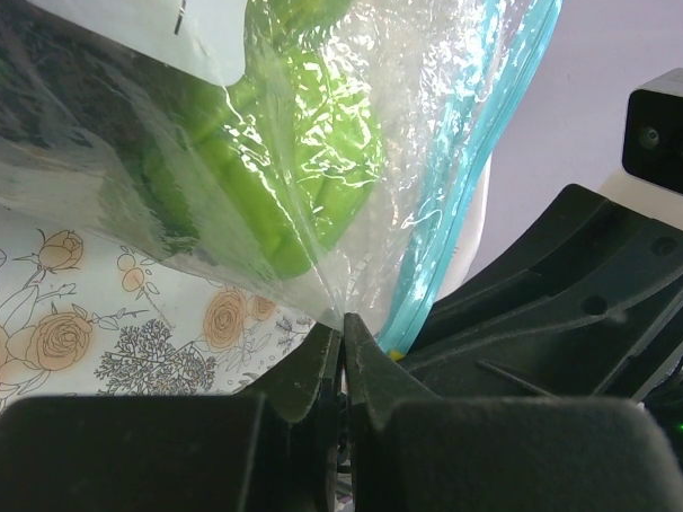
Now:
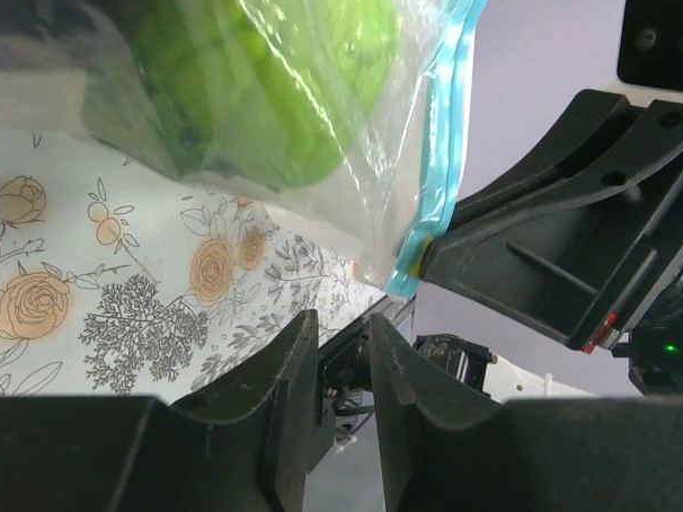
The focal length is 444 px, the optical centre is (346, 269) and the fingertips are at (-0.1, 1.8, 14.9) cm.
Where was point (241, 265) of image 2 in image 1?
[253, 316]
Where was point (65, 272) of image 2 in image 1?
[91, 313]
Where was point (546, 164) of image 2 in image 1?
[525, 263]
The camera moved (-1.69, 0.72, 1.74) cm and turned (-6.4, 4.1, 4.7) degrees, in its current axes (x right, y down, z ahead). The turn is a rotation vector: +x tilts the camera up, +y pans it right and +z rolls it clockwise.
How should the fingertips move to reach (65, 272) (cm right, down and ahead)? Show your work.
In image 1: (91, 313)
Lens distortion: small, but there's too little parallax to triangulate reliably
Depth ≈ 17.8 cm
Right of the camera = (x - centre x) × depth / focal length = (65 - 346) × 17.8 / 444 = -11.3 cm
Down from the camera = (y - centre y) × depth / focal length = (272 - 269) × 17.8 / 444 = 0.1 cm
Offset = (right, down, depth) - fingertips = (-11.3, 0.1, 17.8) - (-0.1, 1.8, 14.9) = (-11.2, -1.7, 2.9) cm
Between the fingers? no
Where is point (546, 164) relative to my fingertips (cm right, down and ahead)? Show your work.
In image 1: (525, 263)
Lens distortion: small
Without the rotation = (525, 263) rotated by (6.4, -4.1, -4.7) degrees = (487, 201)
Shift in x = 487 - 546 = -59 px
Pixels from centre = 487 - 346 = 141 px
Depth = (focal length × move right - pixels from centre × move ahead) / shift = (444 × (-1.69) - 141 × 1.74) / (-59) = (-750.36 - 245.34) / (-59) = -995.7 / (-59) = 16.9 cm
Right of the camera = (x - centre x) × depth / focal length = (546 - 346) × 16.9 / 444 = 7.6 cm
Down from the camera = (y - centre y) × depth / focal length = (164 - 269) × 16.9 / 444 = -4.0 cm
Offset = (right, down, depth) - fingertips = (7.6, -4.0, 16.9) - (-0.1, 1.8, 14.9) = (7.7, -5.8, 2.0) cm
Between the fingers? no
